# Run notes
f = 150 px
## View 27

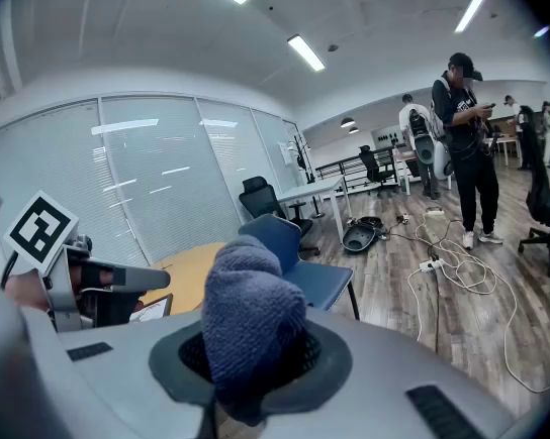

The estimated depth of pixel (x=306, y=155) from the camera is 379.2 cm.
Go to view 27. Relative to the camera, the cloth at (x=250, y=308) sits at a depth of 6.3 cm.
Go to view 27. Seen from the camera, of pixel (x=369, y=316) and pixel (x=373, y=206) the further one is pixel (x=373, y=206).
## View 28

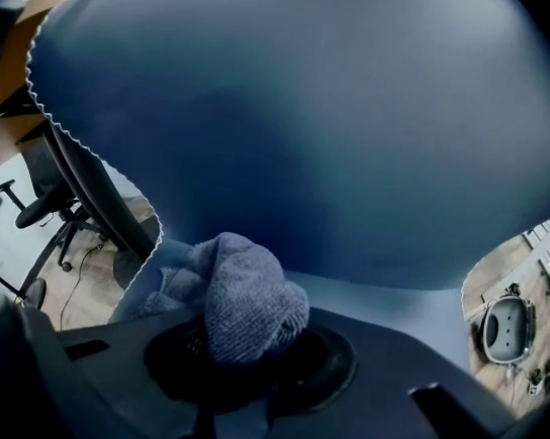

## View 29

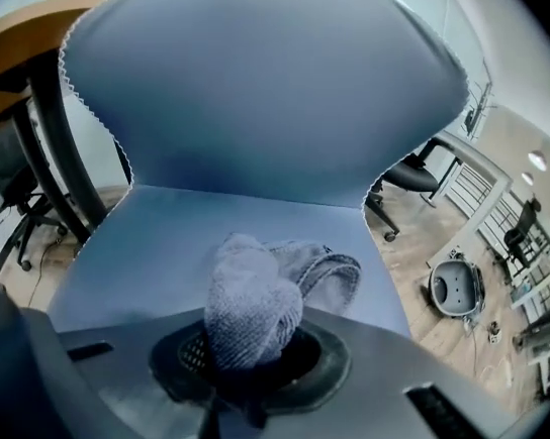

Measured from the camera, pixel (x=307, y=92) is 13.0 cm away.
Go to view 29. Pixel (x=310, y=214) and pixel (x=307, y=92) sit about 14.2 cm from each other.
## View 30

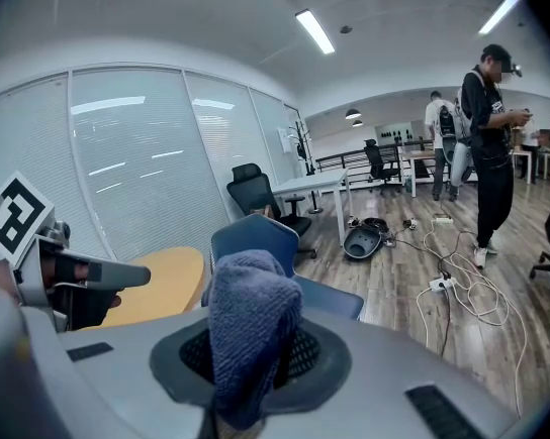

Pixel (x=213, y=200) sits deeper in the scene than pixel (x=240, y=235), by 75.1 cm.
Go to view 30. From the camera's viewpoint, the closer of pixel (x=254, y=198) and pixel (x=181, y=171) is pixel (x=181, y=171).
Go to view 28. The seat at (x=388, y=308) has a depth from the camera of 10.8 cm.
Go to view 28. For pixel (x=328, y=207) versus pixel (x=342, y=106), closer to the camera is pixel (x=342, y=106).
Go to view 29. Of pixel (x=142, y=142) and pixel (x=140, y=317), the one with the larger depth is pixel (x=142, y=142).
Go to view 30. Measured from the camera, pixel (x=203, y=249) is 126.6 cm away.
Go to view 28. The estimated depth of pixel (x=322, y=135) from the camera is 6.8 cm.
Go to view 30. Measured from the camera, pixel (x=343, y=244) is 146.7 cm away.
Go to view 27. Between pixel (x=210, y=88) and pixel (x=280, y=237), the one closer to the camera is pixel (x=280, y=237).
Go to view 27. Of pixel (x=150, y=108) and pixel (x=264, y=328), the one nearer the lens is pixel (x=264, y=328).
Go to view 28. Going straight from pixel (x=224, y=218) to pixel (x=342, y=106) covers 10.0 cm.
